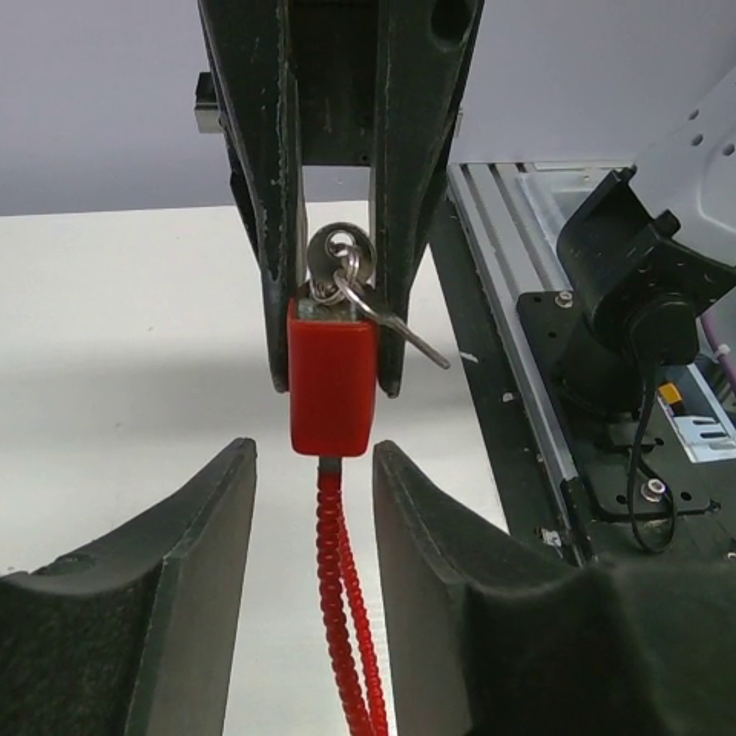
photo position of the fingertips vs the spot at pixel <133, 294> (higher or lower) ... Lower.
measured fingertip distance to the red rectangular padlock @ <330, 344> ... 1.6in.
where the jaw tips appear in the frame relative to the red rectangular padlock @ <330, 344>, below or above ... Below.
